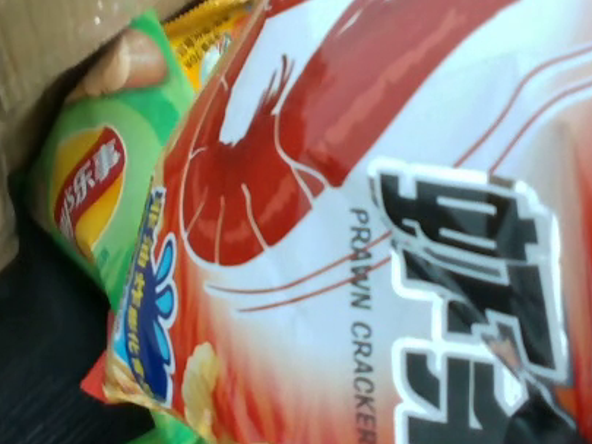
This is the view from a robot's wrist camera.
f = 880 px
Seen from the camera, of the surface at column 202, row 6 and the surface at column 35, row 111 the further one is the surface at column 202, row 6.
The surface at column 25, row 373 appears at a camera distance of 44.3 cm.
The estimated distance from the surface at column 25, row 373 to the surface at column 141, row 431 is 6.7 cm.
